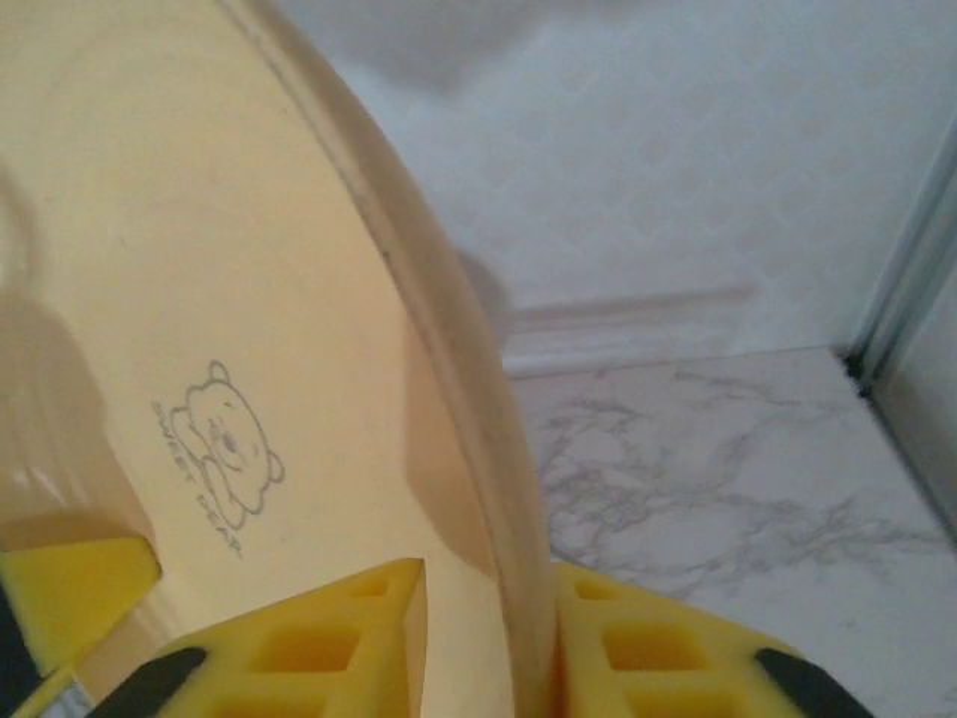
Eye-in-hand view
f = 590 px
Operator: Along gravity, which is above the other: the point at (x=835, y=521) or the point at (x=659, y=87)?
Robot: The point at (x=659, y=87)
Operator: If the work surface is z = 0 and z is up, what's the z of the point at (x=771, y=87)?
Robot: ~29.9 cm
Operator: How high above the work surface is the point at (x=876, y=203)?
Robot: ~18.0 cm
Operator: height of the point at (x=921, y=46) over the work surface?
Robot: ~31.3 cm
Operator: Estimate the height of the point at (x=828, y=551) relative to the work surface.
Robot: ~0.0 cm
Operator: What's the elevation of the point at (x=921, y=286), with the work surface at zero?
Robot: ~10.3 cm
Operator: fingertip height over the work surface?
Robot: ~41.3 cm
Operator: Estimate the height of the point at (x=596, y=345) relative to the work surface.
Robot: ~4.0 cm
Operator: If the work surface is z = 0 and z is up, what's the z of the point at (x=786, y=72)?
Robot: ~30.9 cm
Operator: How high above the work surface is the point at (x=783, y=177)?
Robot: ~21.9 cm
